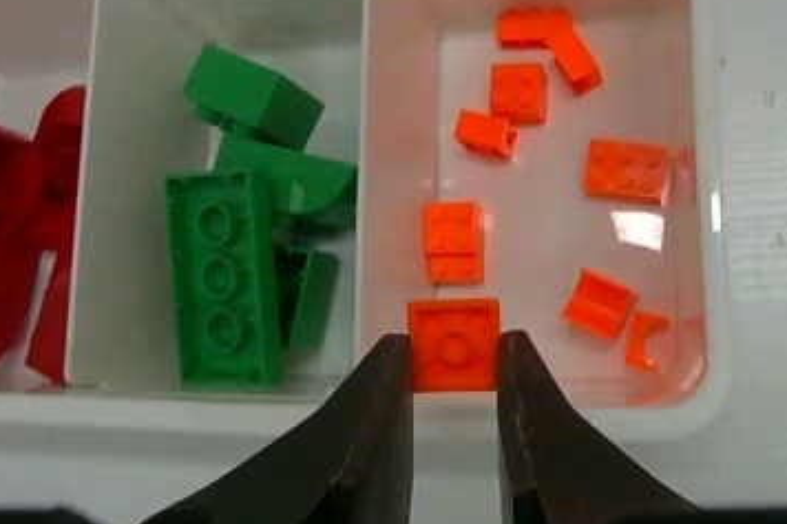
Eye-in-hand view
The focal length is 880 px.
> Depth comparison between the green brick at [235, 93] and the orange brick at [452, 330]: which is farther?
green brick
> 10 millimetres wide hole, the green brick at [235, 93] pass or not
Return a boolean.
false
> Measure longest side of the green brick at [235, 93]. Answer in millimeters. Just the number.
42
